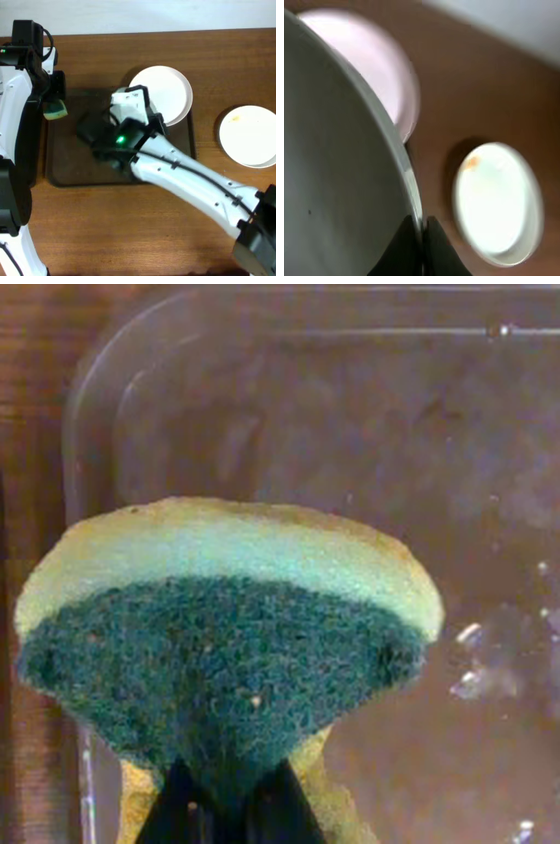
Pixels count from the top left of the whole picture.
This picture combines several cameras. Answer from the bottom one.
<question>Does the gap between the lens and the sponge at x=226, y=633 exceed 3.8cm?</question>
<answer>yes</answer>
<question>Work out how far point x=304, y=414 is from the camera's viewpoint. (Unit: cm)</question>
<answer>~22.0cm</answer>
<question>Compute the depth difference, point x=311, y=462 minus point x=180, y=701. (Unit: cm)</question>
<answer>~13.4cm</answer>
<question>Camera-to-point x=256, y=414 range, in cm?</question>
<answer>~21.9cm</answer>
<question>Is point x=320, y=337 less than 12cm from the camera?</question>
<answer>no</answer>
